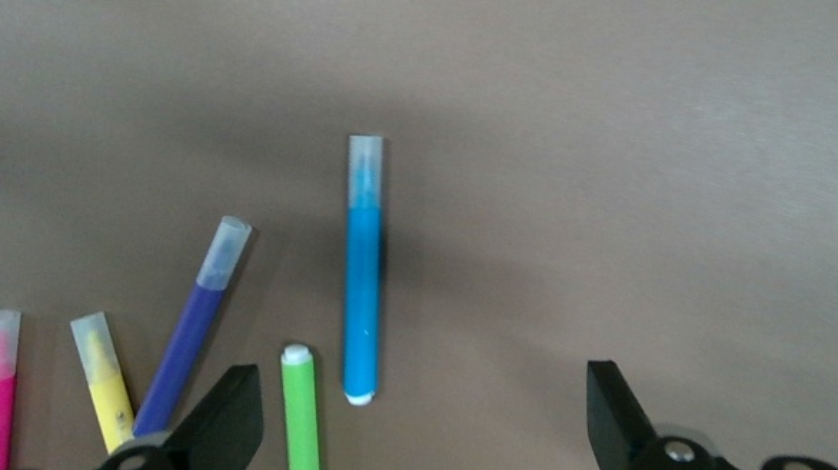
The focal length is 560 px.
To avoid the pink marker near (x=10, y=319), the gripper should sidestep right.
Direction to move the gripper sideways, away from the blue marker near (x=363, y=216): right.
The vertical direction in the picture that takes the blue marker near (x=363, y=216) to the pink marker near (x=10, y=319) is down.
